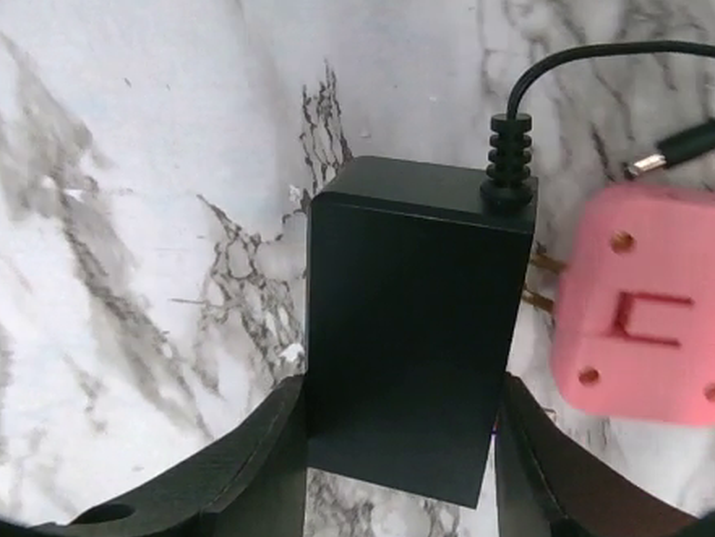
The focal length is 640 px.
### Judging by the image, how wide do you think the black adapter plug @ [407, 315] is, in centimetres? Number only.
4.5

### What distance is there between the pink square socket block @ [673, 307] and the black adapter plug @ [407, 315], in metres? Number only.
0.077

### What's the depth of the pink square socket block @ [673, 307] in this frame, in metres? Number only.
0.168

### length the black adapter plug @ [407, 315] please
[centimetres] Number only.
7.9

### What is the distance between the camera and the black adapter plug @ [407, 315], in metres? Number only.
0.134

